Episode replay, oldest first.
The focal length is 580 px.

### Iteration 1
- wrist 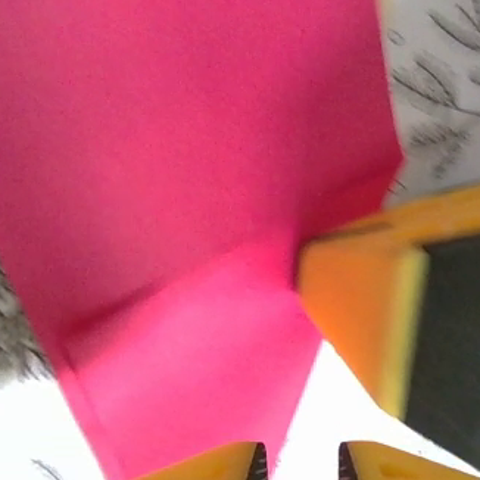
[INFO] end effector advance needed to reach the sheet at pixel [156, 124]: 41 mm

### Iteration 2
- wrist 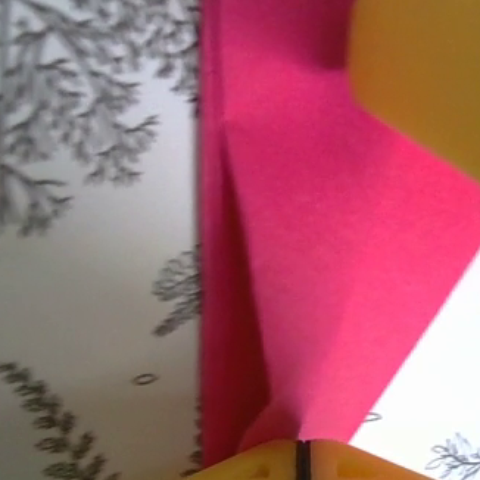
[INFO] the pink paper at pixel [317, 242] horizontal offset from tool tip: right 2 mm
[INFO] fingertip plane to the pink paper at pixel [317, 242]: 13 mm

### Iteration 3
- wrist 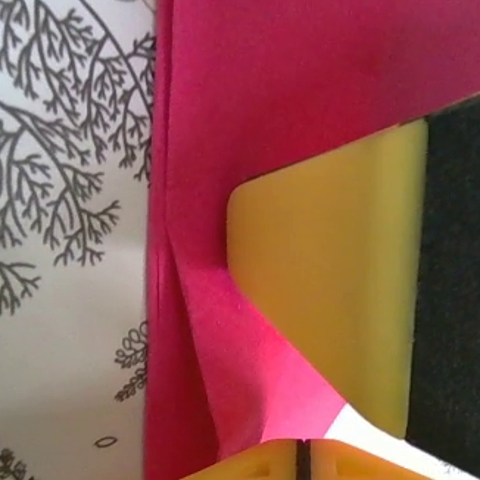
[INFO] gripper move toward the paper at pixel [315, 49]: right 2 mm, up 61 mm, forward 36 mm

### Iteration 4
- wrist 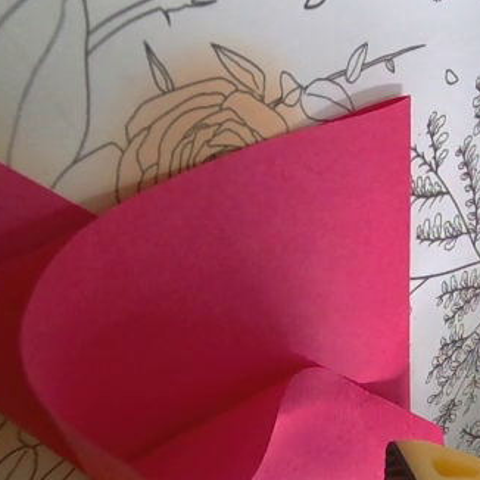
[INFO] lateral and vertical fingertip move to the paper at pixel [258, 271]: left 7 mm, up 33 mm
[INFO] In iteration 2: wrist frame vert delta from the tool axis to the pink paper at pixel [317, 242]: up 34 mm
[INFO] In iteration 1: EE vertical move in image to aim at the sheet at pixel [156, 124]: up
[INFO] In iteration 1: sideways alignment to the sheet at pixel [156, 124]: left 28 mm
